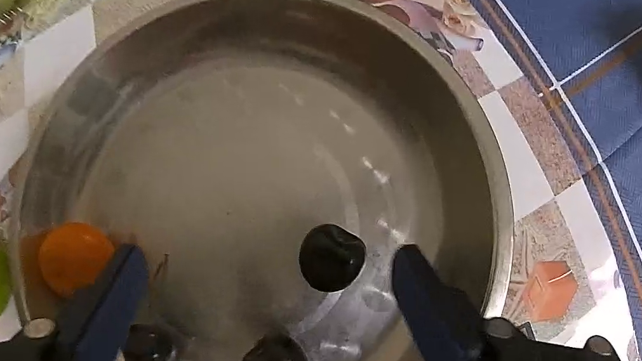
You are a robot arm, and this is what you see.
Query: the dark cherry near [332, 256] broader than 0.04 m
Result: no
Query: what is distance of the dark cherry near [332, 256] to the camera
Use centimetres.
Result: It's 14.7 cm away.
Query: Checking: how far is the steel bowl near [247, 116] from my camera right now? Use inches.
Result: It's roughly 7.8 in from the lens.
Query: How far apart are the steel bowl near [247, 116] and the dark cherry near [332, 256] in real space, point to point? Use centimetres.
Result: Approximately 8.5 cm.
